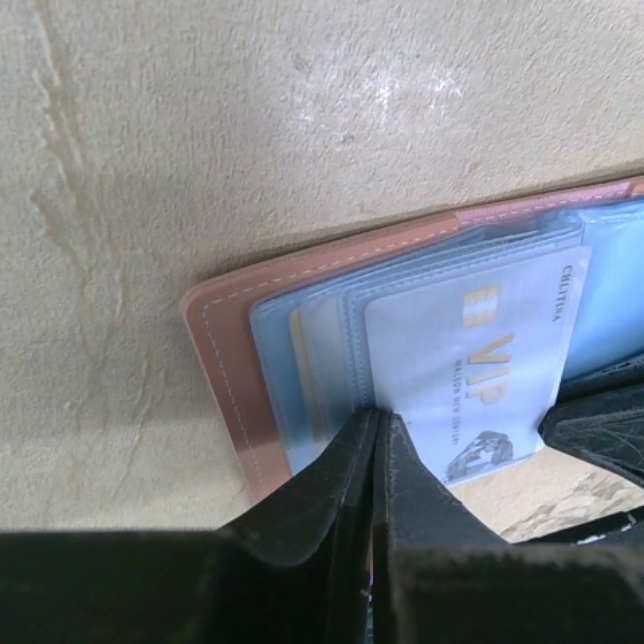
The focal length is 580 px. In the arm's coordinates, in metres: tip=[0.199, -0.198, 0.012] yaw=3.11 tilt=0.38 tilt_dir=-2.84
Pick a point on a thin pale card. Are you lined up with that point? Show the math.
Thin pale card: at (467, 334)
Where the gripper would land: (365, 396)
Error right in the image ~ 0.024 m
Error up in the image ~ 0.023 m
Image right, in the arm's axes = (cos(yaw), sin(yaw)) = (cos(3.11), sin(3.11)) = (-1.000, 0.032)
Image up, in the arm's axes = (-sin(yaw), cos(yaw)) = (-0.032, -1.000)
Move = error right * image right + error up * image up = 0.024 * (-1.000, 0.032) + 0.023 * (-0.032, -1.000) = (-0.025, -0.022) m
Target = tip + move = (0.199, -0.198) + (-0.025, -0.022) = (0.174, -0.220) m
Distance to move = sqrt((-0.025)**2 + (-0.022)**2) = 0.033 m
Lined up (within 0.02 m)? 0.033 >= 0.02, so no
